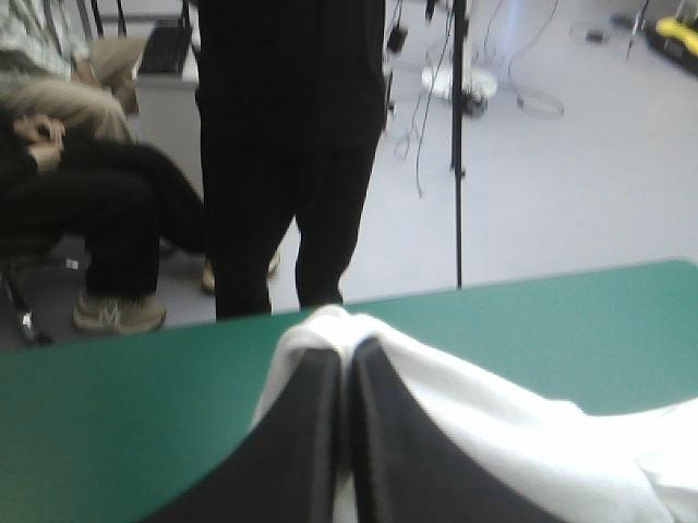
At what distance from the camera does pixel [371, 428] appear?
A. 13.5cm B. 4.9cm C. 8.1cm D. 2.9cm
C.
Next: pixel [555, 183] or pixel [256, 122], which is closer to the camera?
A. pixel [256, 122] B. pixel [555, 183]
A.
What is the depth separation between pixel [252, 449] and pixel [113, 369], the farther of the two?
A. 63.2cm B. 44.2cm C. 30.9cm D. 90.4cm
A.
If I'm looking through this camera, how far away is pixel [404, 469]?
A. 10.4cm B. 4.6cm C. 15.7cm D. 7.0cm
D.
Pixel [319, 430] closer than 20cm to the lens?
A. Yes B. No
A.
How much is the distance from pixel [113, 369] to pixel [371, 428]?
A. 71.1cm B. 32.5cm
A.
